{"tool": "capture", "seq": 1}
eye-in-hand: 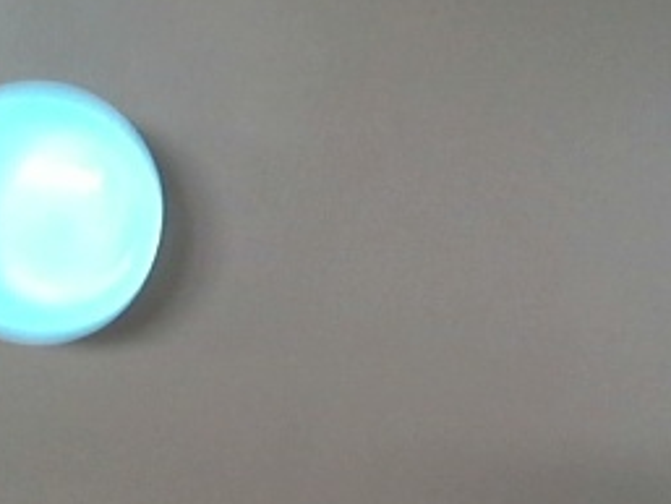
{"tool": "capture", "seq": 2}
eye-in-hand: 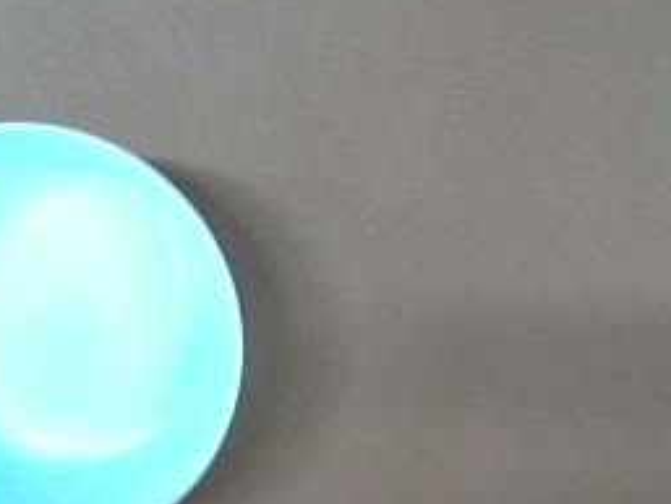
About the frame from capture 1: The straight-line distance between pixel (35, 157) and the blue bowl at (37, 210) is 27 millimetres.
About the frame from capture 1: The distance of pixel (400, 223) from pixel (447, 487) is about 145 millimetres.
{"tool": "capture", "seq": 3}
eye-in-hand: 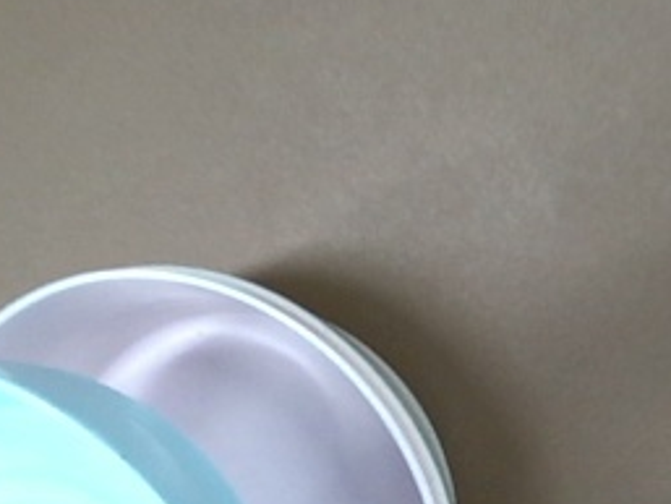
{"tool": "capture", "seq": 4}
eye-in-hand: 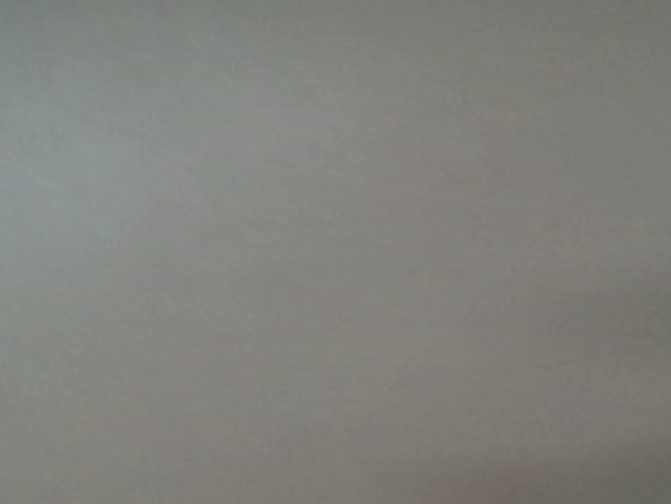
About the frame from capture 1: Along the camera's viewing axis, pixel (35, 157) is 530 millimetres out.
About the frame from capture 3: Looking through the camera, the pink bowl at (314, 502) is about 234 millimetres away.
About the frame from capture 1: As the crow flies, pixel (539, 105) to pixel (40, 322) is 281 millimetres.
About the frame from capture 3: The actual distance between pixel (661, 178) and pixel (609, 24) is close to 34 millimetres.
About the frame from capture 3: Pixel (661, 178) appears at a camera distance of 212 millimetres.
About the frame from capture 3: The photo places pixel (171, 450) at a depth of 154 millimetres.
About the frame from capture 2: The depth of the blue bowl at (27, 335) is 319 millimetres.
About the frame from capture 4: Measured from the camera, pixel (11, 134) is 467 millimetres away.
